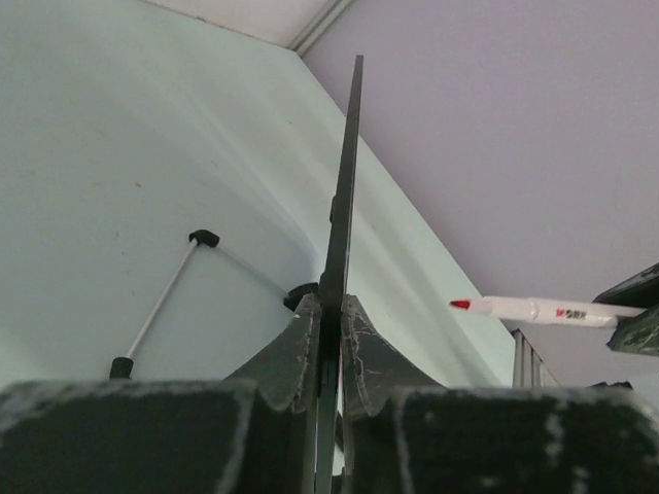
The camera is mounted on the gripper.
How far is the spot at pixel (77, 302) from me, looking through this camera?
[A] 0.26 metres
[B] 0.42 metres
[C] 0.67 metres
A

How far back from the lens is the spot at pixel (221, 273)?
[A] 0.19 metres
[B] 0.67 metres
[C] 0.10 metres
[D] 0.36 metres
D

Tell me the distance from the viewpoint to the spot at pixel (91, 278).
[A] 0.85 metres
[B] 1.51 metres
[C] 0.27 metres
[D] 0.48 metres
C

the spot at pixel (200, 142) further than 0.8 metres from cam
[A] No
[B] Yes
A

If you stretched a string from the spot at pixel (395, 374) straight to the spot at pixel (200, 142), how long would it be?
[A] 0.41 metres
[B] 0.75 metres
A

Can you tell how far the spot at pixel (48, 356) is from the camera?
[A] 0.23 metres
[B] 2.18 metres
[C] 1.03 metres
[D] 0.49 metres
A

